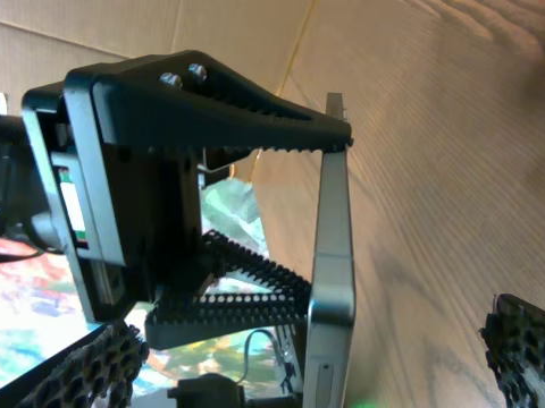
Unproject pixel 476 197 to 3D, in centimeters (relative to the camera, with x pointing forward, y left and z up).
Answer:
(26.6, -15.4, 0.5)

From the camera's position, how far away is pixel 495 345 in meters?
0.080

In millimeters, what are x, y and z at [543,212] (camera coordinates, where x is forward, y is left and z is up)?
(218, -170, -5)

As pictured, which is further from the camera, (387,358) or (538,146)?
(387,358)

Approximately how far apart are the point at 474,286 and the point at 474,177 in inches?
3.22

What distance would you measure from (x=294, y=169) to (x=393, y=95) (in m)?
0.256

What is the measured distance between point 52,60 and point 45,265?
1.730 ft

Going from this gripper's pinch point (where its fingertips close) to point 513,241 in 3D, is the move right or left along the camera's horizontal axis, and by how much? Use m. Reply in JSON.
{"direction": "right", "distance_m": 0.154}

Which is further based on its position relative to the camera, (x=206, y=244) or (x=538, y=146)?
(x=538, y=146)

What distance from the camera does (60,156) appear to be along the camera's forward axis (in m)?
0.119

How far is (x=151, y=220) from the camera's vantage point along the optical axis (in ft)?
0.515

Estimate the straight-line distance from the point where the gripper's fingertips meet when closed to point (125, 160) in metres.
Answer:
0.082

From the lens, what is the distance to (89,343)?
82 millimetres

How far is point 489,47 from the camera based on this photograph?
27.4cm

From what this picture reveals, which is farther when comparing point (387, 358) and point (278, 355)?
point (278, 355)

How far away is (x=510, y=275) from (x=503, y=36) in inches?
7.02

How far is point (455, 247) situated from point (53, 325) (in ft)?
3.801

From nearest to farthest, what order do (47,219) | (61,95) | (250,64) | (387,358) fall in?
1. (61,95)
2. (47,219)
3. (387,358)
4. (250,64)

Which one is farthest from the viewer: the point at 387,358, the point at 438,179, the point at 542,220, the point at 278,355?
the point at 278,355

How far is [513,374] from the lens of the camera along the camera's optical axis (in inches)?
2.75

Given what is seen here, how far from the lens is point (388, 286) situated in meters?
0.346

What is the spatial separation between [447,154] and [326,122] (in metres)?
0.215

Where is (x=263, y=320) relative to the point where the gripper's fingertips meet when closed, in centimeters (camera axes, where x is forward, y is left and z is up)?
(6.3, 1.0, -1.5)

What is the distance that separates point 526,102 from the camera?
238 millimetres

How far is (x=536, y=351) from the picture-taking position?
0.068 m

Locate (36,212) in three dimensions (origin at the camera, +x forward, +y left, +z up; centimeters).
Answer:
(14.2, 8.7, -0.3)

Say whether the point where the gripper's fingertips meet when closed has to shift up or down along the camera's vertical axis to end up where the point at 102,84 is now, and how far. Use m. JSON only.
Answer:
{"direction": "up", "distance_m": 0.067}
